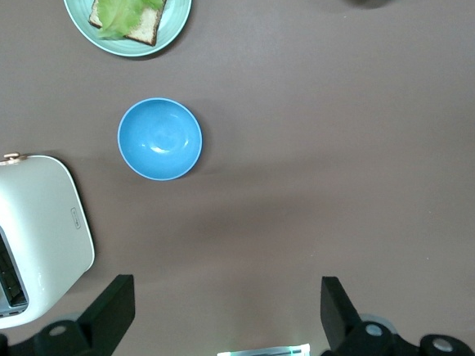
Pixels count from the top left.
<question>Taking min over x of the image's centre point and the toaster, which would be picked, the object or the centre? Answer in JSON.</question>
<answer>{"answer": "the object"}</answer>
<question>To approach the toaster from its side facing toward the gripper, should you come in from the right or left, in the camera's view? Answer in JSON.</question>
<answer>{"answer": "right"}</answer>
